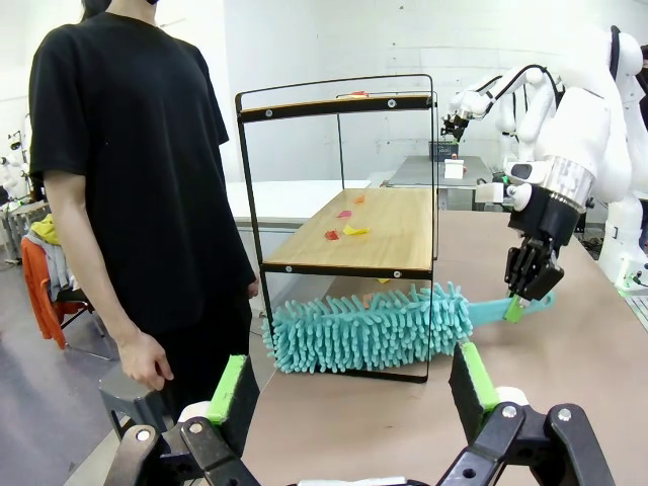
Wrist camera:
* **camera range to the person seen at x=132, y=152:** 53.2 cm
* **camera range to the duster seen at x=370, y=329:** 45.8 cm
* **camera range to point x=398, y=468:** 32.1 cm
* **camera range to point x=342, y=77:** 329.2 cm
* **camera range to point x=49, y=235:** 158.2 cm
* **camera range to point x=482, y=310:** 46.0 cm
